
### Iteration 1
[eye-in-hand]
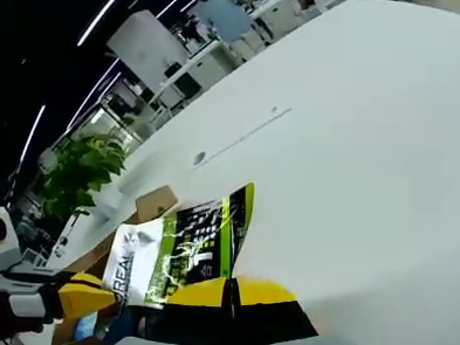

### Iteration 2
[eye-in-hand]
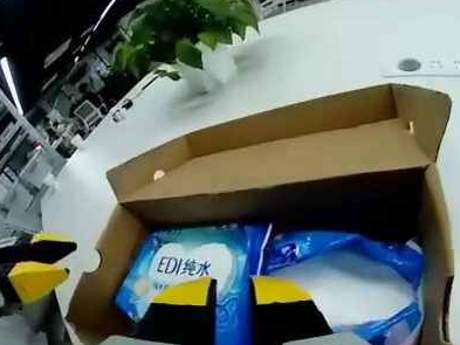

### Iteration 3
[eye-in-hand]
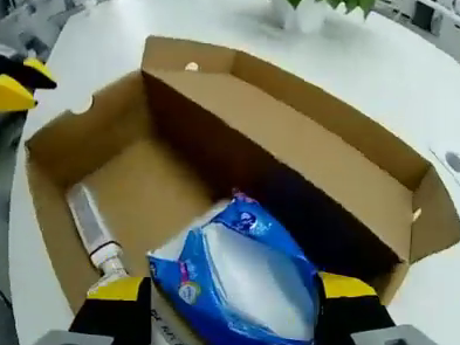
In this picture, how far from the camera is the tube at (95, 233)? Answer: 19 cm.
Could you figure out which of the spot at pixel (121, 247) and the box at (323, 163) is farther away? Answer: The spot at pixel (121, 247).
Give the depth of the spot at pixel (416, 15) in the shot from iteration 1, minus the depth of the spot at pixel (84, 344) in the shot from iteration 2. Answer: 21 cm.
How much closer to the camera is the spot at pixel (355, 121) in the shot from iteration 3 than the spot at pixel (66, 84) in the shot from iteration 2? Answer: 443 cm.
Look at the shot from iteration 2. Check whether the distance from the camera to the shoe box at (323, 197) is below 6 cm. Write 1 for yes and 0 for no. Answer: 0
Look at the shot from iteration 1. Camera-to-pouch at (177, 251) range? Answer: 17 cm.
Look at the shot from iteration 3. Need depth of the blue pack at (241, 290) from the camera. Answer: 14 cm.
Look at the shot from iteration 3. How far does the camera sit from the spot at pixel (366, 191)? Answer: 16 cm.
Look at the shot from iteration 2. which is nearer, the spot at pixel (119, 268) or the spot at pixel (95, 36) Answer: The spot at pixel (119, 268).
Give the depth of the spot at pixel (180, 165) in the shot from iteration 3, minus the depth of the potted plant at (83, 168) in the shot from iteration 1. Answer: -43 cm.
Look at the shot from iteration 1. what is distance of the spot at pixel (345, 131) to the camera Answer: 31 cm.
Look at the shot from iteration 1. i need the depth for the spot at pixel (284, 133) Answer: 42 cm.
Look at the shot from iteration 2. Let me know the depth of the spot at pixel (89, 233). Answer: 47 cm.
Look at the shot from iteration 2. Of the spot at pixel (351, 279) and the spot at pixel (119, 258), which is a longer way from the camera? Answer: The spot at pixel (119, 258).
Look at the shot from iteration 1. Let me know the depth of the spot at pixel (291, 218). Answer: 28 cm.
